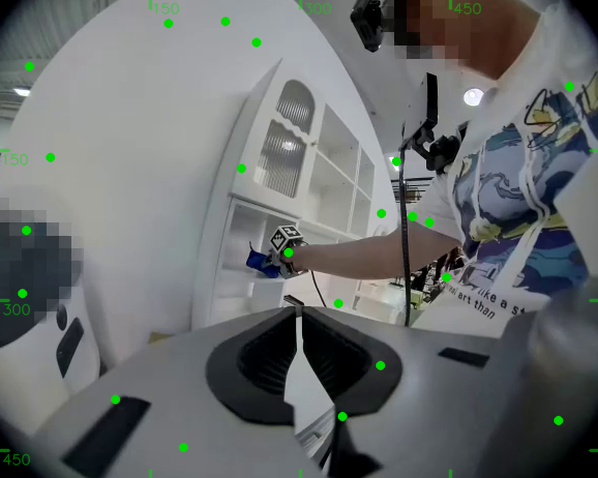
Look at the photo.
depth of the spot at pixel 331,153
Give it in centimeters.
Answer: 102.4
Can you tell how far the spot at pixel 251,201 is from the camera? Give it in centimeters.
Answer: 45.9
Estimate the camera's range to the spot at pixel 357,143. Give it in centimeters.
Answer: 89.4
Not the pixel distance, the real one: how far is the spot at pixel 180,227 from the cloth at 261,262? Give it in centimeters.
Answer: 33.0
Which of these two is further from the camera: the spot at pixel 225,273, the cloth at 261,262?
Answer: cloth at 261,262
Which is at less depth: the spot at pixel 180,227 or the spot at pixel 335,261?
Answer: spot at pixel 335,261
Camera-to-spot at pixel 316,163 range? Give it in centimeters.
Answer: 72.3
